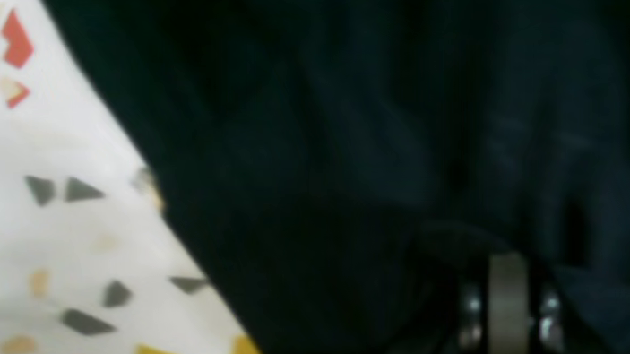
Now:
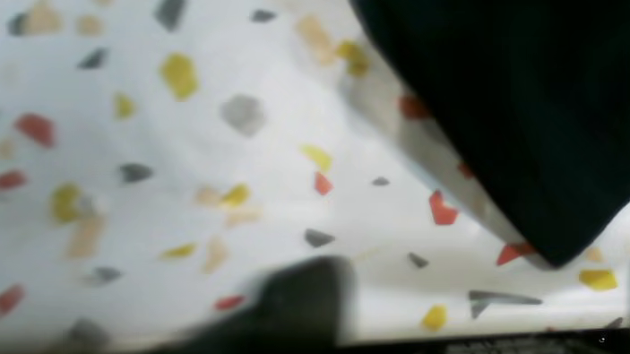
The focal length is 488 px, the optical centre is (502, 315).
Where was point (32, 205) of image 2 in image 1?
out of view
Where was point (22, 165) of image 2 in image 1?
out of view
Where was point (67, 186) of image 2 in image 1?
out of view
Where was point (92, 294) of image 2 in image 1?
out of view
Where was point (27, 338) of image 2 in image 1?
out of view
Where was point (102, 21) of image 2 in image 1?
out of view
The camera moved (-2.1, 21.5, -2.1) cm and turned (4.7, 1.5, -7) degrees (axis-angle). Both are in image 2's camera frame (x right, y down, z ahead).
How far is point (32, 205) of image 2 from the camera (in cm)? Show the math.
Same point in image 1: out of view, so can't triangulate
Estimated depth ≈ 15.7 cm
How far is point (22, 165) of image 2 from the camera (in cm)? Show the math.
Same point in image 1: out of view, so can't triangulate
Estimated depth ≈ 15.7 cm
